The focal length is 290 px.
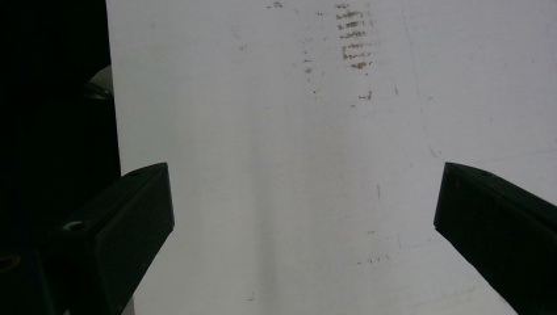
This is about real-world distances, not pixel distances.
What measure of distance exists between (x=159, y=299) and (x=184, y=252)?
0.148 ft

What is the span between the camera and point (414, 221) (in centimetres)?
28.8

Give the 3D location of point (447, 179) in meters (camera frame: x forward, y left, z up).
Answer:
(0.090, -0.054, -0.007)

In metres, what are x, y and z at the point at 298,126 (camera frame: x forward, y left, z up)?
(0.281, -0.020, 0.030)

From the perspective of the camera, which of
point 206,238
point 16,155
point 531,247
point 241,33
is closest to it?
point 531,247

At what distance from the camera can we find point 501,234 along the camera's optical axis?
0.232 feet

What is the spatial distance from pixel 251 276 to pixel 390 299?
0.454ft

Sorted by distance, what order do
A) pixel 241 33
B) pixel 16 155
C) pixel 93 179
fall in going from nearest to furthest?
pixel 241 33 < pixel 16 155 < pixel 93 179

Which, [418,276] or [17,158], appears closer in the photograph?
[418,276]

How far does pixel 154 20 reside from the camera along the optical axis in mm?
271

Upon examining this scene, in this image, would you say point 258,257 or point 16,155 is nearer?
point 258,257

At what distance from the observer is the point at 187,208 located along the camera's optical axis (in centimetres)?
26.0

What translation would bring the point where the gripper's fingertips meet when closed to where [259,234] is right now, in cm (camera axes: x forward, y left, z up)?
(15.4, 2.6, -6.6)

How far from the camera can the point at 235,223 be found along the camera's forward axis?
0.264m

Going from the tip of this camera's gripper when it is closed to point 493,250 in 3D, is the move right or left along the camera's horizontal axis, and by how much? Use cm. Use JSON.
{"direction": "right", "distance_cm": 4.7}

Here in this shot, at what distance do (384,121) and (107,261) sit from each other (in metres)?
0.280

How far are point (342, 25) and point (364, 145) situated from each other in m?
0.127

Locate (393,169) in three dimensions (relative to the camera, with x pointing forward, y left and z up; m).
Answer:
(0.290, -0.117, -0.013)

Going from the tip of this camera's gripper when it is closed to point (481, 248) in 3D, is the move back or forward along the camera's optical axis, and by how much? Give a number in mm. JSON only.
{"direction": "back", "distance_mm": 35}

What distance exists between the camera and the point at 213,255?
10.21 inches

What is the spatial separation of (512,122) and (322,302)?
284 mm

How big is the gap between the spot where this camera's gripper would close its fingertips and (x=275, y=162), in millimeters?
162

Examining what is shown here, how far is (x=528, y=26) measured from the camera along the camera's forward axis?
12.91 inches

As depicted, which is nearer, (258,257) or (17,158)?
(258,257)

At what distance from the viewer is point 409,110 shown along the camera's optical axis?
0.978 feet

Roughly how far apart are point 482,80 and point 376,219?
0.649 feet

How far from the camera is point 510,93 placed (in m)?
0.316
